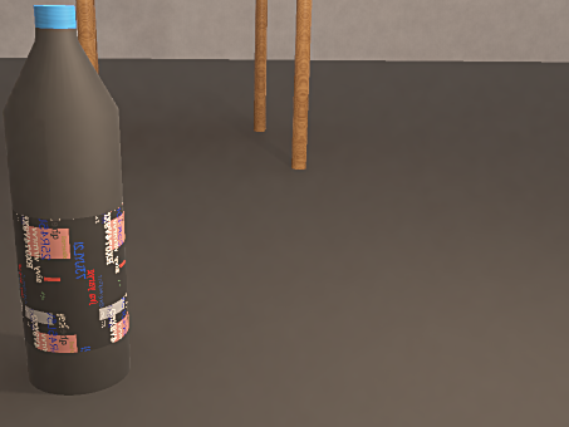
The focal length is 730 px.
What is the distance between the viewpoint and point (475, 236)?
1.05 meters

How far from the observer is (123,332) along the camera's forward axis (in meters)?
0.63

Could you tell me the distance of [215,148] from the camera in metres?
1.56

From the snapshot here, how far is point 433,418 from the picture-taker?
59.3 centimetres

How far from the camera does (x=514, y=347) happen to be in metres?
0.72

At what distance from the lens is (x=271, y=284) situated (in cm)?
85.7

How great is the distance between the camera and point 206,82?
2616 mm
